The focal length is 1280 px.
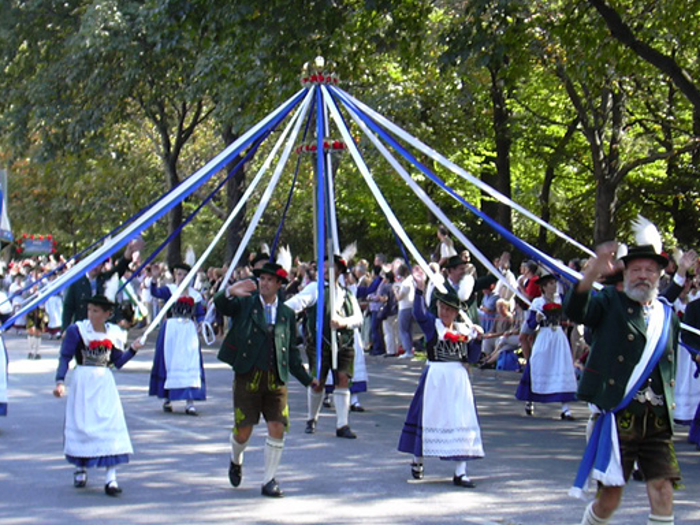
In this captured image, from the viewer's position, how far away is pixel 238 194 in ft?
101

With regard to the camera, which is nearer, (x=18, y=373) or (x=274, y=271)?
(x=274, y=271)

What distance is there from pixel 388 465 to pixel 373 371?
10.3 metres

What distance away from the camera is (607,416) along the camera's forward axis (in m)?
6.78

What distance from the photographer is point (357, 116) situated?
36.4 feet

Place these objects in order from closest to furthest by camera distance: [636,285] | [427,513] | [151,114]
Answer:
[636,285]
[427,513]
[151,114]

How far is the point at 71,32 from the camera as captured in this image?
101 feet

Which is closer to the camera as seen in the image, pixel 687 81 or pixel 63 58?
pixel 687 81

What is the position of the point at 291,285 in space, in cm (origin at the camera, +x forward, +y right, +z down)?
(1819, -82, 32)

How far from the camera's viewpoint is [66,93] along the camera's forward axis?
3100 centimetres

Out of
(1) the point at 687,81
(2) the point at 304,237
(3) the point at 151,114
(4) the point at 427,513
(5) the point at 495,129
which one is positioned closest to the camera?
(4) the point at 427,513

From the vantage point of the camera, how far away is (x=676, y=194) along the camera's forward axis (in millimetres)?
31429

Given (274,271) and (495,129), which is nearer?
(274,271)

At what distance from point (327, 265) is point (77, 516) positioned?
11.9 feet

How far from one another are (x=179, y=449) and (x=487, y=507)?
3.94m

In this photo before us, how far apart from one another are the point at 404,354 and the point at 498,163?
16.7 ft

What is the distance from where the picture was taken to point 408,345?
23.9 metres

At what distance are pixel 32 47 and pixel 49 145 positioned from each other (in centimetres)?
257

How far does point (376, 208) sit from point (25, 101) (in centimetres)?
977

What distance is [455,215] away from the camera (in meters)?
34.0

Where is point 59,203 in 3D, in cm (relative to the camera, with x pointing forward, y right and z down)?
(4666, -1054, -215)

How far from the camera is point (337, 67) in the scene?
2009cm

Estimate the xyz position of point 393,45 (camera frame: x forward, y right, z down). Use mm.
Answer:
(19540, 654, -3287)
